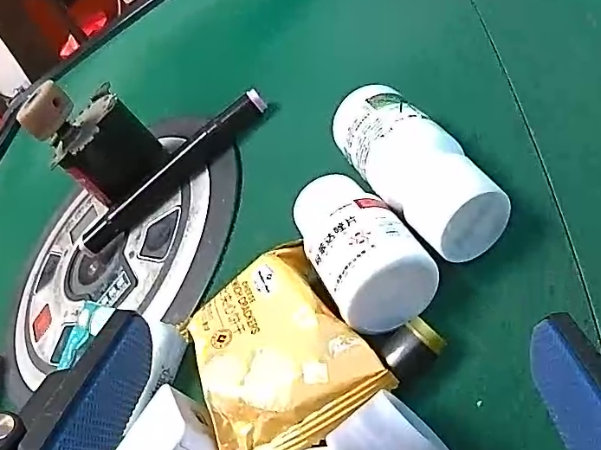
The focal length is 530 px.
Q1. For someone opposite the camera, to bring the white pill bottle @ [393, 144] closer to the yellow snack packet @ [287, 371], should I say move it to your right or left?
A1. right

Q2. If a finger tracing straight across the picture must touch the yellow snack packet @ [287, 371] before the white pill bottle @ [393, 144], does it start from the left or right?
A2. left

